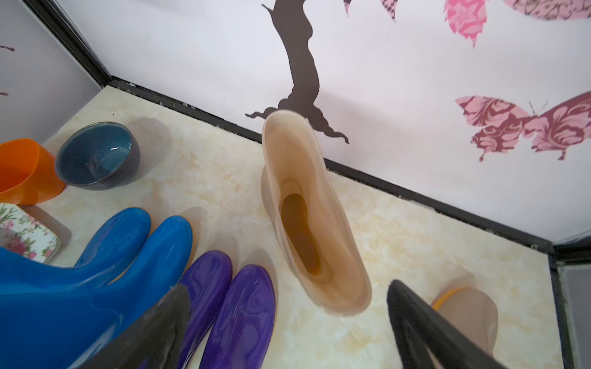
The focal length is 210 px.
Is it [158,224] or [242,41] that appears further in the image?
[158,224]

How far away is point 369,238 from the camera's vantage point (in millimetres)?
419

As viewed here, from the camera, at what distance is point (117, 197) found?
1.441ft

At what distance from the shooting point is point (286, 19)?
0.312m

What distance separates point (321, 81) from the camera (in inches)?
14.73

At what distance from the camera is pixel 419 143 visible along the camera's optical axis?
1.301 ft

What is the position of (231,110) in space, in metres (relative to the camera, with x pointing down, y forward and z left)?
(-0.156, 0.522, 0.142)

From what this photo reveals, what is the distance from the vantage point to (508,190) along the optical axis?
398 millimetres

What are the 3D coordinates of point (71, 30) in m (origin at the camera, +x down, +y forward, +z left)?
(-0.326, 0.492, 0.517)

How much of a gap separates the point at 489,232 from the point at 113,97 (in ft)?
3.151

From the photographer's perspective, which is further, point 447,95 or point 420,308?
point 447,95

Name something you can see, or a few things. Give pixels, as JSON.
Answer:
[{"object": "upright beige boot", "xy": [306, 224]}]

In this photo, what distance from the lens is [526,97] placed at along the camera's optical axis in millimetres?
278

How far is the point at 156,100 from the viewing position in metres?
0.566

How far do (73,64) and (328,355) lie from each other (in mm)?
856

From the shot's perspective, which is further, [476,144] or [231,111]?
[231,111]

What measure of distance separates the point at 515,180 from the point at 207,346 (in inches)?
22.73

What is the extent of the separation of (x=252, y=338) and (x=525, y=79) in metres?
0.489
